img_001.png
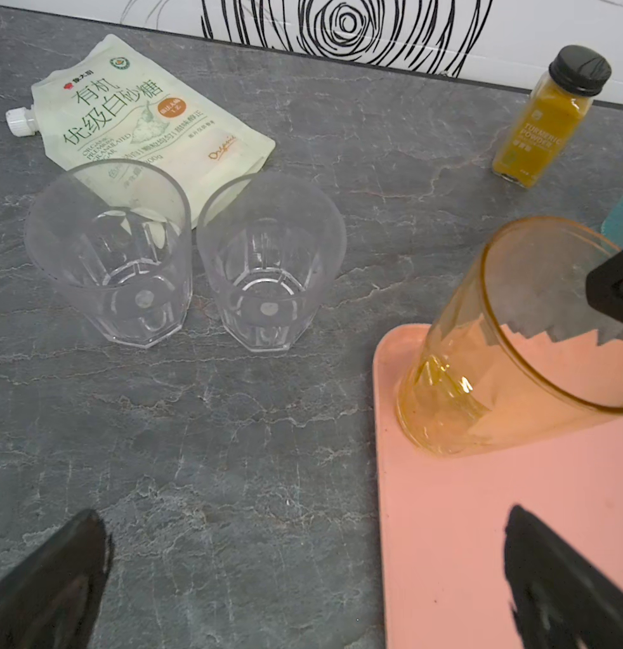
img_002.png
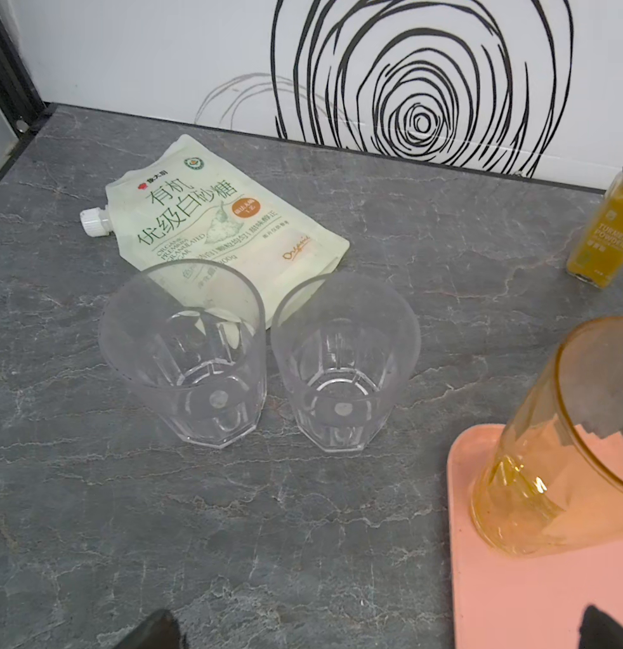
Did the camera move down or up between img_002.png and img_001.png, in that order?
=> Down.
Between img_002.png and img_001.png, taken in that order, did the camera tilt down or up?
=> Down.
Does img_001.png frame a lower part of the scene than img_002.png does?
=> Yes.
